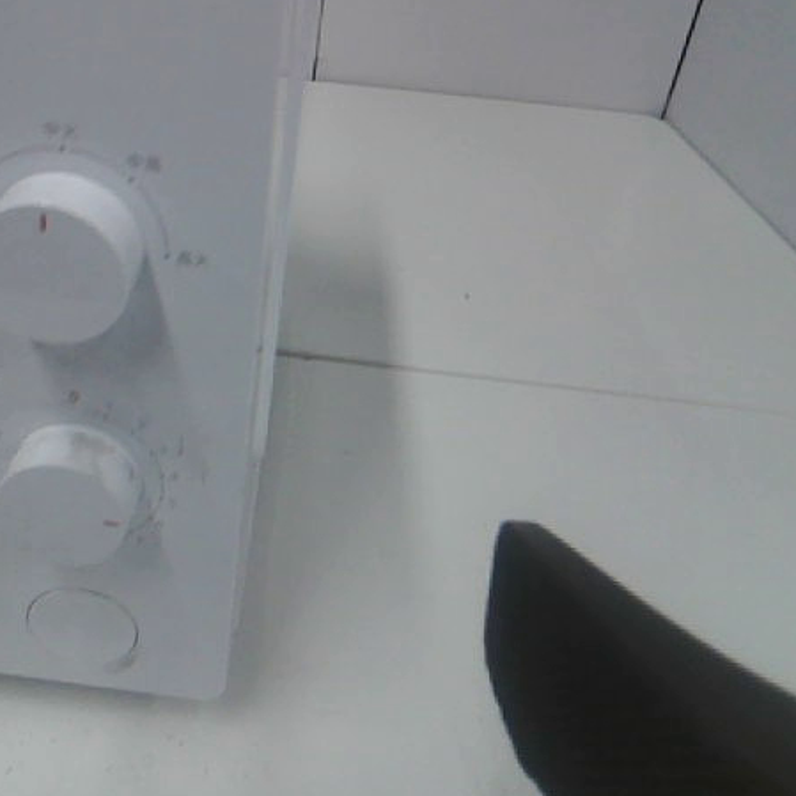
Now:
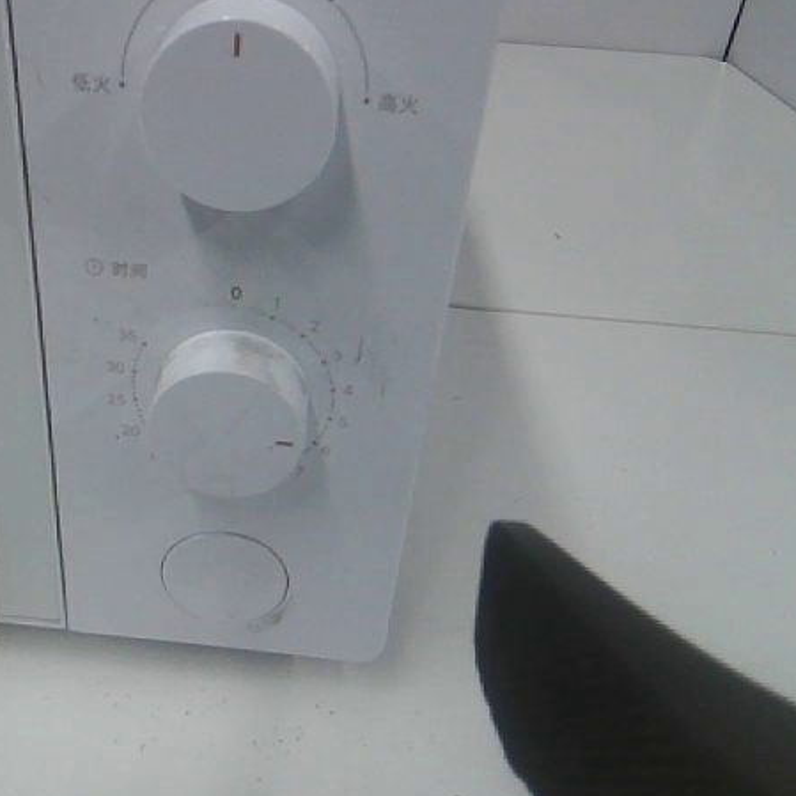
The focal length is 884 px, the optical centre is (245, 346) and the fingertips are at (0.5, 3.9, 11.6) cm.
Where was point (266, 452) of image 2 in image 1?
[96, 530]
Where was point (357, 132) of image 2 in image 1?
[161, 279]
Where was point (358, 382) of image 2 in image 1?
[182, 470]
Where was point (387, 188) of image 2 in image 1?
[191, 322]
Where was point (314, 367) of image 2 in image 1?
[145, 458]
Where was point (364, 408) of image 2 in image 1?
[188, 491]
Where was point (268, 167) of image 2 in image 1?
[77, 313]
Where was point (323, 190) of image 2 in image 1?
[139, 321]
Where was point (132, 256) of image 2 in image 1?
out of view
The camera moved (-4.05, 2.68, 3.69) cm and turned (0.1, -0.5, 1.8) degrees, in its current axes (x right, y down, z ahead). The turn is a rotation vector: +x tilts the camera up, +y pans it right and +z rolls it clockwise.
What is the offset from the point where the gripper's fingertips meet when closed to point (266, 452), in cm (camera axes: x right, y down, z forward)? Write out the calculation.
Same point in image 1: (96, 530)
Lens distortion: small
Without the rotation = (96, 530) rotated by (-0.1, 0.5, -1.8) degrees = (110, 536)
Disparity in x = 110 - 266 = -156 px
Pixels from centre = 110 - 245 = -135 px
Depth = (focal length · move right - pixels from centre · move ahead) / disparity = (884 · (-4.05) - (-135) · 3.69) / (-156) = (-3580.2 - (-498.15)) / (-156) = -3082.05 / (-156) = 19.8 cm
Right of the camera = (x - centre x) · depth / focal length = (266 - 245) · 19.8 / 884 = 0.5 cm
Down from the camera = (y - centre y) · depth / focal length = (452 - 346) · 19.8 / 884 = 2.4 cm
Offset = (right, down, depth) - fingertips = (0.5, 2.4, 19.8) - (0.5, 3.9, 11.6) = (0.0, -1.5, 8.2) cm
Between the fingers? no
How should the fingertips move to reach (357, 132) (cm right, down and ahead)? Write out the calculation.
Same point in image 1: (161, 279)
Lens distortion: small
Without the rotation = (161, 279) rotated by (-0.1, 0.5, -1.8) degrees = (167, 283)
Disparity in x = 167 - 357 = -190 px
Pixels from centre = 167 - 245 = -78 px
Depth = (focal length · move right - pixels from centre · move ahead) / disparity = (884 · (-4.05) - (-78) · 3.69) / (-190) = (-3580.2 - (-287.82)) / (-190) = -3292.38 / (-190) = 17.3 cm
Right of the camera = (x - centre x) · depth / focal length = (357 - 245) · 17.3 / 884 = 2.2 cm
Down from the camera = (y - centre y) · depth / focal length = (132 - 346) · 17.3 / 884 = -4.2 cm
Offset = (right, down, depth) - fingertips = (2.2, -4.2, 17.3) - (0.5, 3.9, 11.6) = (1.7, -8.1, 5.7) cm
Between the fingers? no
